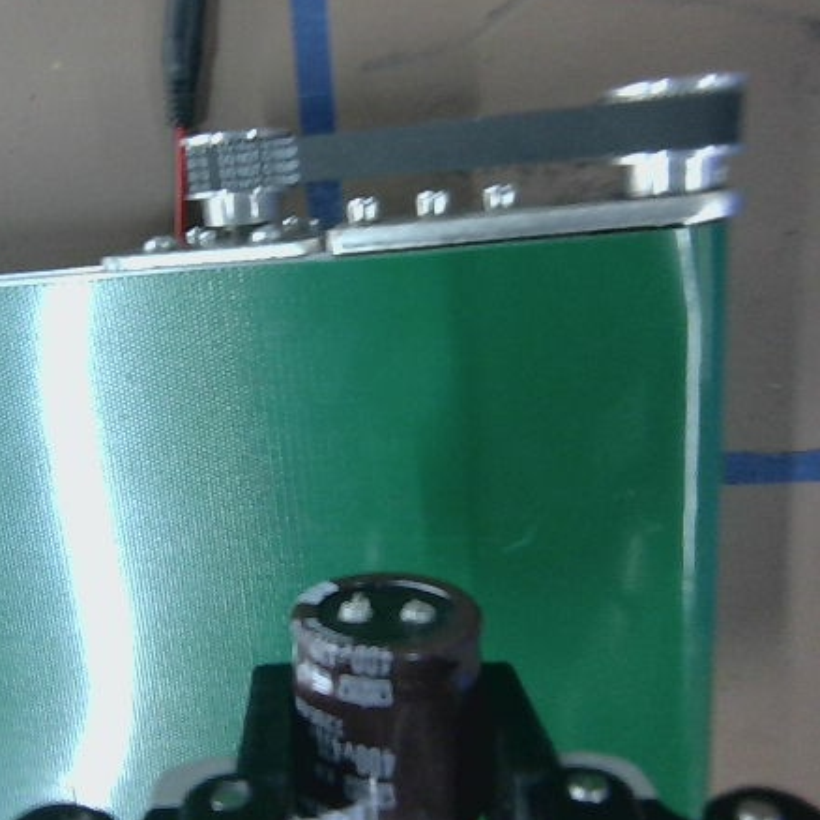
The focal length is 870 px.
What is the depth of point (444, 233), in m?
0.180
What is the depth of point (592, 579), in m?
0.195
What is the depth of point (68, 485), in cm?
20.9
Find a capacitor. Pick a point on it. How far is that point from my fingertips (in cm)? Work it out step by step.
Where the fingertips would meet: at (382, 716), depth ≈ 16.0 cm
Capacitor: at (384, 644), depth ≈ 12.5 cm
Ahead = object depth - fingertip depth = 12.5 - 16.0 = -3.5 cm
Right of the fingertips ≈ -0.2 cm
Down from the fingertips ≈ -2.3 cm
Straight-line distance = sqrt(ahead^2 + right^2 + down^2) = sqrt((-3.5)^2 + (-0.2)^2 + (-2.3)^2) = 4.2 cm
